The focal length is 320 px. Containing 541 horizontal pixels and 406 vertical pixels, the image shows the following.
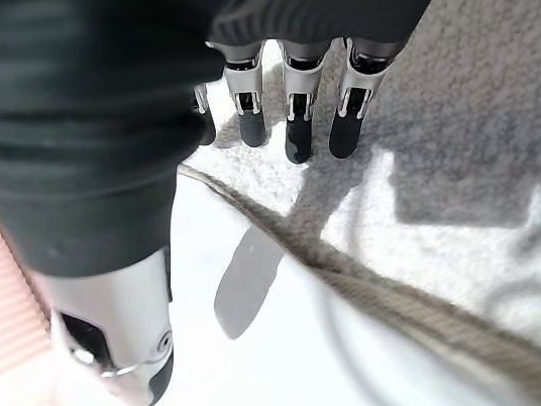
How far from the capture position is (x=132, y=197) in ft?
0.189

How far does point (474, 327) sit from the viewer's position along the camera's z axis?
0.422ft

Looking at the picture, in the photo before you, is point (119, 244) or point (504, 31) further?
point (504, 31)

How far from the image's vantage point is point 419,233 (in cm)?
14.5

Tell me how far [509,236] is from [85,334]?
14.3 centimetres

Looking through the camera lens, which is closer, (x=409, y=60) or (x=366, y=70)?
(x=366, y=70)

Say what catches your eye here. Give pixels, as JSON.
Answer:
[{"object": "cream cover", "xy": [471, 89]}]

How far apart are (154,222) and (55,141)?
0.022 m

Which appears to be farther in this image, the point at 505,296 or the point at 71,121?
the point at 505,296

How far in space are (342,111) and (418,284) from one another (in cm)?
8.2

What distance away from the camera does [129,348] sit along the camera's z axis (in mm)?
71

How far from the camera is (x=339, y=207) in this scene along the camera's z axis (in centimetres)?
17.1

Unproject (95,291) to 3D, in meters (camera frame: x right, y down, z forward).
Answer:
(-0.035, 0.018, 0.062)

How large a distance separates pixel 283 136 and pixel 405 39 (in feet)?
0.337

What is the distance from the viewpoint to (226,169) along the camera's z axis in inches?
8.68

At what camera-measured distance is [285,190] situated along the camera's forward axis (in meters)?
0.192

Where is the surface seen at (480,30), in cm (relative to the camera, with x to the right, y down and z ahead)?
(8.1, -6.6, 13.3)

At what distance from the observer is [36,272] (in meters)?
0.060
